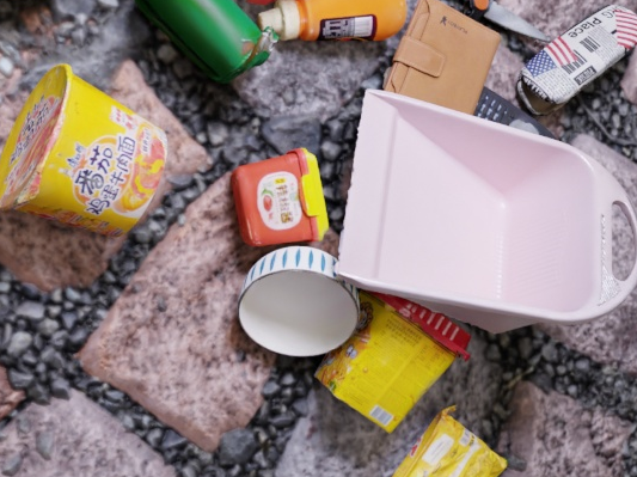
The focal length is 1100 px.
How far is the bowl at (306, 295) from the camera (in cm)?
105.8
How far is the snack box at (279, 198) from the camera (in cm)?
106.2
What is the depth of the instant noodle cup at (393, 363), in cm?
108.4
